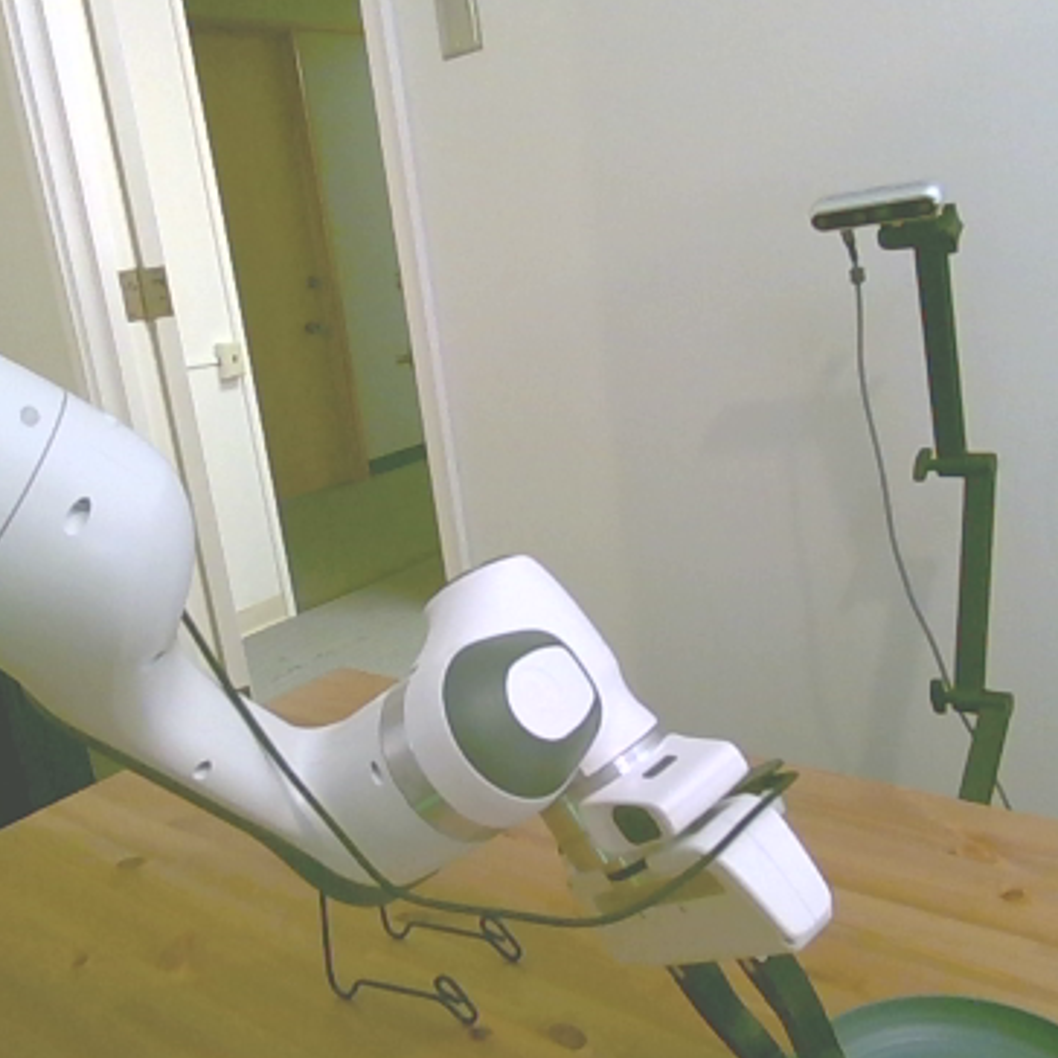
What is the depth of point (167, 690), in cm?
54.2
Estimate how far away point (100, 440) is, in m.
0.45
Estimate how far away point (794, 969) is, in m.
0.61
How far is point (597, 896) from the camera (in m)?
0.71
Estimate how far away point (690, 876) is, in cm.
61.5
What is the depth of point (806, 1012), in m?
0.61
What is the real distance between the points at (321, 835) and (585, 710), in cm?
15.1
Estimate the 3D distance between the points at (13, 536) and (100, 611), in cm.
4.5
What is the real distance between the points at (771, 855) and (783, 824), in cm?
1.9
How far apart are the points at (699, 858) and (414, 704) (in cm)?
16.9
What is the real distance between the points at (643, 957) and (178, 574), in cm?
38.6
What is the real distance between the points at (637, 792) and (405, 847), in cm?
12.4
